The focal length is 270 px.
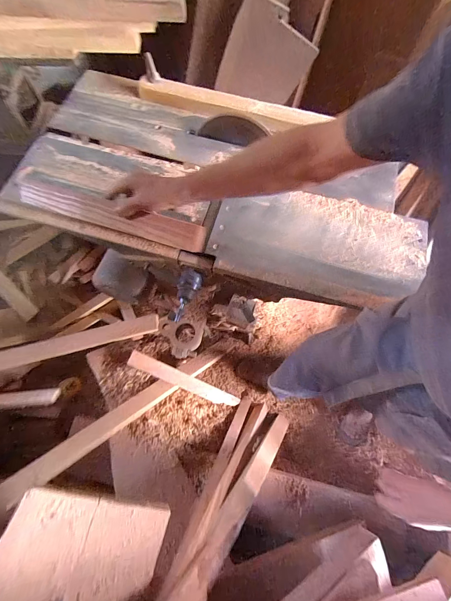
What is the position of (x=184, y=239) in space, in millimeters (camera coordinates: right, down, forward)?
(-71, -106, 465)

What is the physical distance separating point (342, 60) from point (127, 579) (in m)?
1.50

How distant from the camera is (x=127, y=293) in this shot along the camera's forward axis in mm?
800

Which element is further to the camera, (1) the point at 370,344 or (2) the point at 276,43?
(2) the point at 276,43

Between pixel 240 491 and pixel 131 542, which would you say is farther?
pixel 240 491

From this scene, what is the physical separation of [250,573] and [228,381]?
55.5cm

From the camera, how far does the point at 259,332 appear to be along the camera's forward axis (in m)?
1.09

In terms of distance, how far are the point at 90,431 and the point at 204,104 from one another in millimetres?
990

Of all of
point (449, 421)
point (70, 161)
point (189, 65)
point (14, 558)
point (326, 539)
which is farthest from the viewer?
point (189, 65)

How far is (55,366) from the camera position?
1.10m

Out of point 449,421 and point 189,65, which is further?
point 189,65

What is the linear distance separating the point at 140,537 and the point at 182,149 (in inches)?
34.21

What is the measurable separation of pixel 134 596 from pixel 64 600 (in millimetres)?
118

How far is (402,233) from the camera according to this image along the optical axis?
62.7cm

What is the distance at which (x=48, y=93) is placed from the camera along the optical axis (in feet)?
4.06

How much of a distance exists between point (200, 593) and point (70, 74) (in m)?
1.53

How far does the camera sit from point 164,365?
937mm

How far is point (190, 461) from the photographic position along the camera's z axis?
0.88m

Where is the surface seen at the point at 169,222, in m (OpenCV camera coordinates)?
(-0.098, -0.136, 0.468)

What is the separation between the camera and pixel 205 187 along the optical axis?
44.0cm

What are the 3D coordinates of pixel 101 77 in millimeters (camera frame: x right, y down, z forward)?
(-349, -627, 754)

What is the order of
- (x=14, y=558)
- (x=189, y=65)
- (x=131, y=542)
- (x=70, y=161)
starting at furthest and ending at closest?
1. (x=189, y=65)
2. (x=70, y=161)
3. (x=131, y=542)
4. (x=14, y=558)

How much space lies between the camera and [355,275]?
0.59 meters
